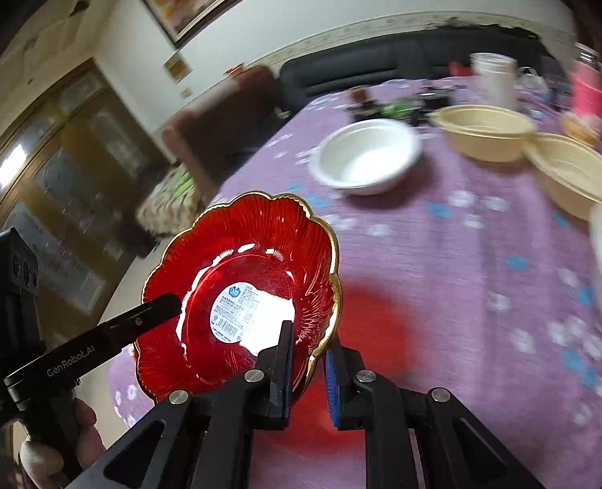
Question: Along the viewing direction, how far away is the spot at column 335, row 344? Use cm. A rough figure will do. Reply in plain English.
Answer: Somewhere near 10 centimeters.

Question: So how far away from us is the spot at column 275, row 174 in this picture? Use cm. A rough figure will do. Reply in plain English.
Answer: 40 centimeters or so.

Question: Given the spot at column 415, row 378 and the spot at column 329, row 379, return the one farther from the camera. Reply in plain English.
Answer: I'd go with the spot at column 415, row 378.

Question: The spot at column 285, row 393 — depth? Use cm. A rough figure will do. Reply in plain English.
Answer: Approximately 7 centimeters.

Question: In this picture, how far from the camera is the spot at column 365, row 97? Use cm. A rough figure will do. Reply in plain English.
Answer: The depth is 32 centimeters.

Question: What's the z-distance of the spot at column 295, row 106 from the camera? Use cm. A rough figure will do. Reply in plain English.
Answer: I'd estimate 143 centimeters.

